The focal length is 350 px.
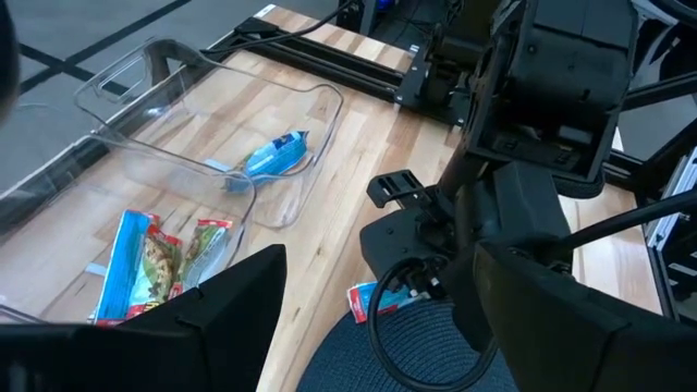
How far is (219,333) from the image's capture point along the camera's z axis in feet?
0.210

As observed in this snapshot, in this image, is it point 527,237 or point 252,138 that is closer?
point 527,237

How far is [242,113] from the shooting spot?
0.535 metres

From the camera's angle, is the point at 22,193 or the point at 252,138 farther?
the point at 252,138

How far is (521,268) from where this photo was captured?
85 millimetres

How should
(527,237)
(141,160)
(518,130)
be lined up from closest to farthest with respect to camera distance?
(527,237) → (518,130) → (141,160)

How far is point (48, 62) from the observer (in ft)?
6.207

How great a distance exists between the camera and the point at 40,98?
5.646 ft

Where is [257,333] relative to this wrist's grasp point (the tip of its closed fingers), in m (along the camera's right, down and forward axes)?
(-0.032, 0.013, -0.027)

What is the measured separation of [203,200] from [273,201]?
8.4cm

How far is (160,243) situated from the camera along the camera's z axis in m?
0.350

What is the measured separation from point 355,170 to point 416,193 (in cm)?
17.3

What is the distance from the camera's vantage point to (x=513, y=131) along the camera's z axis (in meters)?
0.208

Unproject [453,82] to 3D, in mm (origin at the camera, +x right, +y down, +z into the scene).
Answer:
(163, -186, 559)

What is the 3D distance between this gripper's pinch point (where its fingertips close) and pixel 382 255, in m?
0.161

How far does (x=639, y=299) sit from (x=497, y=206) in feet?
1.323

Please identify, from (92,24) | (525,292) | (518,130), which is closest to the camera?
(525,292)

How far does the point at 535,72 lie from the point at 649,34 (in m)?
2.199

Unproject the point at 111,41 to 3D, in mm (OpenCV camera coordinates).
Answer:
(-1440, -946, 2097)

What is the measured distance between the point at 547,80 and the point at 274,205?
33.2cm

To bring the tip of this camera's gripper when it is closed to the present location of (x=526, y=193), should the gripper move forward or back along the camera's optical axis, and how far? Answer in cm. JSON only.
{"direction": "forward", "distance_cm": 7.5}

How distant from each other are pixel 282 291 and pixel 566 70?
0.599 feet

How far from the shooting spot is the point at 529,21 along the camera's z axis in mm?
187

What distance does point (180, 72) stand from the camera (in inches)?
21.70

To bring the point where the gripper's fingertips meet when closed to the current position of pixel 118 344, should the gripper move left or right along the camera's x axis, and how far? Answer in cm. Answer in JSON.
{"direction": "left", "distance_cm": 3.7}

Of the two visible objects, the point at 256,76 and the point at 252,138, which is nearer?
the point at 252,138

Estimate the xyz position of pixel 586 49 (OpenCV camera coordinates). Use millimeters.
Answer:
(125, -80, 185)
